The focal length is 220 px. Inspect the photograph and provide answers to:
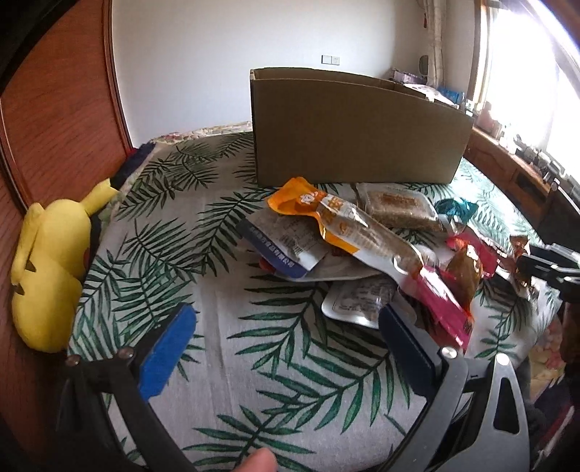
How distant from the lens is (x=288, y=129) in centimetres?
20.1

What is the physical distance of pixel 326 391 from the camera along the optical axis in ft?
0.364

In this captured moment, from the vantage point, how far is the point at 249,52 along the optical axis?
1348mm

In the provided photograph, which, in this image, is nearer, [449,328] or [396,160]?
[449,328]

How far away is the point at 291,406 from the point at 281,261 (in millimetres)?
96

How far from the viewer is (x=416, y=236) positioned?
0.206 m

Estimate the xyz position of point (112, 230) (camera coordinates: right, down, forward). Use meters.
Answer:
(-0.206, -0.013, 0.201)

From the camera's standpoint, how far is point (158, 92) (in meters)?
1.392

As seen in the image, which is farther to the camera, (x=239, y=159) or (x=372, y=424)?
(x=239, y=159)

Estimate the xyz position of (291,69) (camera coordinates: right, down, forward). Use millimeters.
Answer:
(7, -321, 326)

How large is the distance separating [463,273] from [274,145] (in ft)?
0.692

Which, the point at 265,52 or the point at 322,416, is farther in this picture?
the point at 265,52

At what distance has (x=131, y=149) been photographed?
0.907m

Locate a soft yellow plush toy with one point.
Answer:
(46, 269)

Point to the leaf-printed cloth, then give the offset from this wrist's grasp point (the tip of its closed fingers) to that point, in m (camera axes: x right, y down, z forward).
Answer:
(225, 290), offset (-0.047, 0.002, 0.029)

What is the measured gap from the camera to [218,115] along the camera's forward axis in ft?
5.695

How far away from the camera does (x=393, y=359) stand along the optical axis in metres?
0.123

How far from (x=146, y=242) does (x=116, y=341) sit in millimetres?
104

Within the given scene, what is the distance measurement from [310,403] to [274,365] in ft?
0.110
